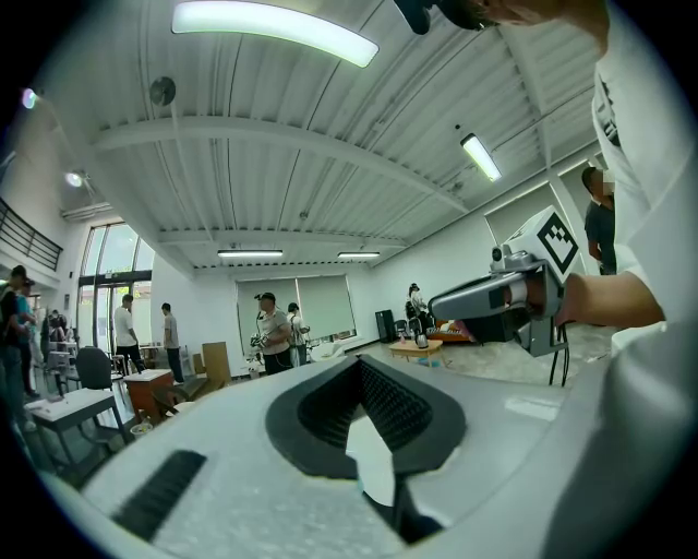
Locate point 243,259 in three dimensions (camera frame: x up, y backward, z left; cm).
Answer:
(46.5, -379.9, 283.8)

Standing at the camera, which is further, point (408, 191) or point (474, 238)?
point (474, 238)

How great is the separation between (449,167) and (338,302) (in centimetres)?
469.9

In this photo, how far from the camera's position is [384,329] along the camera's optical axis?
18.123ft

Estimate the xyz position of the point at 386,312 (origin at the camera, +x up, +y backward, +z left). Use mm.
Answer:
(-1248, -5648, -1159)

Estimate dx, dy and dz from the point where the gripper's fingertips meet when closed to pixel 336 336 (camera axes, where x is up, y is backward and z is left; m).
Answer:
(-1.878, -5.038, 0.561)

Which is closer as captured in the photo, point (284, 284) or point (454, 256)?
point (454, 256)

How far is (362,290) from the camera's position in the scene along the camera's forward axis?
6.10 m

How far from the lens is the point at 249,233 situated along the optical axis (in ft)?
8.71

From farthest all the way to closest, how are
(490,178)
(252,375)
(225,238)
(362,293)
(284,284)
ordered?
1. (362,293)
2. (284,284)
3. (252,375)
4. (225,238)
5. (490,178)

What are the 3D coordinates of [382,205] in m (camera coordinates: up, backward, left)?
(1.327, -2.896, -0.532)

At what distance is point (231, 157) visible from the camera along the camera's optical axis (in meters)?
1.29

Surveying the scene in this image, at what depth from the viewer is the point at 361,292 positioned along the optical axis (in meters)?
6.05

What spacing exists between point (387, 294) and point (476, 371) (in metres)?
3.86

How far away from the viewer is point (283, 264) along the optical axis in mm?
4846

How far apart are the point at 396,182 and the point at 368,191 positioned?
1.533ft

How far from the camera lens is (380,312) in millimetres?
5796

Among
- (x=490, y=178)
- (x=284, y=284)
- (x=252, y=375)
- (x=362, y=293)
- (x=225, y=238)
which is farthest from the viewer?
(x=362, y=293)

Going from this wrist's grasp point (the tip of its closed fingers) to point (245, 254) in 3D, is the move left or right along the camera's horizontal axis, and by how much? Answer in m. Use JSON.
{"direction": "left", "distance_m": 2.038}

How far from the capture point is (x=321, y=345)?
171.58 inches

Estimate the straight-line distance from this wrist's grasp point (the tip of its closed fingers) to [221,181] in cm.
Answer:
246.4

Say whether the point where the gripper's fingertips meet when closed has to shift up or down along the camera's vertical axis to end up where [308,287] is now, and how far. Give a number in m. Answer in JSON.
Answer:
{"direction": "down", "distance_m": 0.277}

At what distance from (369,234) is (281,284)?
2977 millimetres

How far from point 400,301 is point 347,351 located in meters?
2.34

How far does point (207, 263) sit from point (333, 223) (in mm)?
3451

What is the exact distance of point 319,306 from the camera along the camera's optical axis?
5125 millimetres

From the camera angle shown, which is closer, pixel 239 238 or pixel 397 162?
pixel 397 162
